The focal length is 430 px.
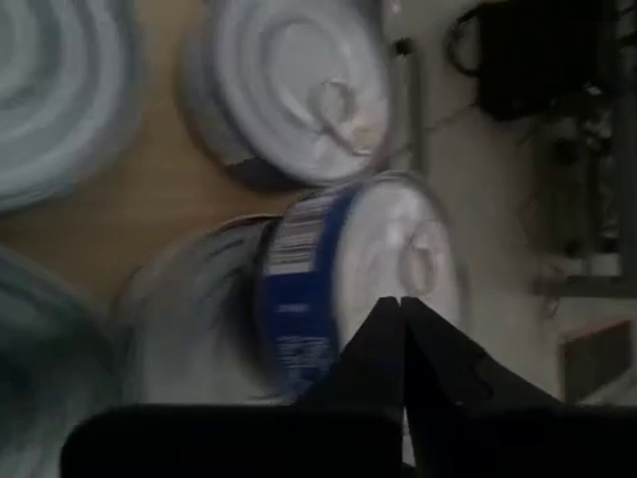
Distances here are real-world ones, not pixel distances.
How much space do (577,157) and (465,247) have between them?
39.80 inches

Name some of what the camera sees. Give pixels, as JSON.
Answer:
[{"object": "blue-sided tin", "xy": [364, 278]}]

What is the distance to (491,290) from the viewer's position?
6.903ft

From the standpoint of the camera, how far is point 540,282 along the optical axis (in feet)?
7.885

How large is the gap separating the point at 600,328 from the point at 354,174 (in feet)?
11.464

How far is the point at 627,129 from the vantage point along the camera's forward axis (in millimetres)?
1964

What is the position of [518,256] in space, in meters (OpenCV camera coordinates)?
(1.076, 0.097, 2.253)

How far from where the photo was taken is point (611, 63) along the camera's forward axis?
5.814 ft

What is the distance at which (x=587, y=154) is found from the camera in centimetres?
230.3

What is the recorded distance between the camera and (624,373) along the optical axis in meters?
3.175

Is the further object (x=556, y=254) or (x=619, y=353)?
(x=619, y=353)

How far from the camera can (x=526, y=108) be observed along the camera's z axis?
6.462ft

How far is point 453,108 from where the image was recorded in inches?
76.00

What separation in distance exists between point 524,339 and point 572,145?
113.4 cm

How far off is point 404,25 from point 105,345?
6.319ft

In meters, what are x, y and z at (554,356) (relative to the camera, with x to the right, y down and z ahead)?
(1.422, 0.710, 2.498)

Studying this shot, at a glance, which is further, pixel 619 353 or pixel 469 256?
pixel 619 353

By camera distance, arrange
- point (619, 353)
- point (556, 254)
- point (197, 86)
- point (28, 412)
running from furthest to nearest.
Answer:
point (619, 353) > point (556, 254) > point (197, 86) > point (28, 412)
